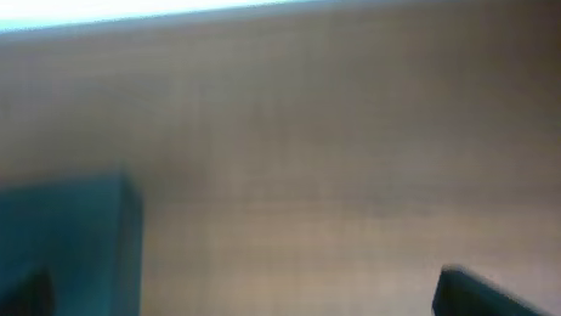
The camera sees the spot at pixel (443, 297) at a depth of 97 mm.
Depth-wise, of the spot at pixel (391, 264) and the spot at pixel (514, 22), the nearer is the spot at pixel (391, 264).
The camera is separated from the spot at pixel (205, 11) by 698 mm.
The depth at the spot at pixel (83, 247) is 380 mm.
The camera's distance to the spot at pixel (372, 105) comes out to 579 mm.
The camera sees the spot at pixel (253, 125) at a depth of 564 mm.
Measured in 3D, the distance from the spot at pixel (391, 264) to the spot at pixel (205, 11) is 523 mm.
